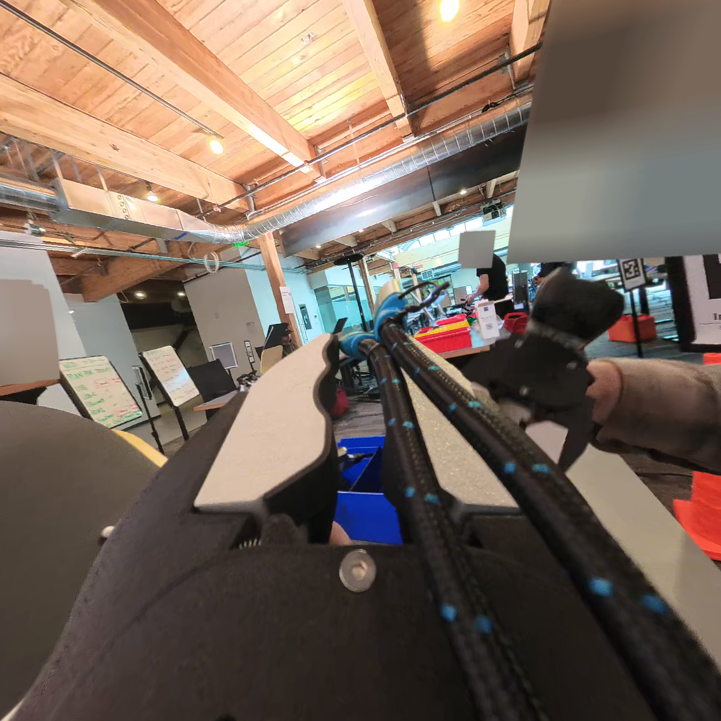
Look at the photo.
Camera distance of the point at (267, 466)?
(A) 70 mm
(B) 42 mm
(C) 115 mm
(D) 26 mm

A

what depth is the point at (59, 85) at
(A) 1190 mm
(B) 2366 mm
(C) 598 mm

B

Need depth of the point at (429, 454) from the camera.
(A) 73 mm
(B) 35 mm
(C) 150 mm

A

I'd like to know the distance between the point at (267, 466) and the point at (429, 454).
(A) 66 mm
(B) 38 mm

B

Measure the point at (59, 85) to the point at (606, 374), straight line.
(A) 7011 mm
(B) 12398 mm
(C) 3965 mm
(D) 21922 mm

C

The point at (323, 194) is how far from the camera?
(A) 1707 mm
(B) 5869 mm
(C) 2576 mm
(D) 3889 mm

D

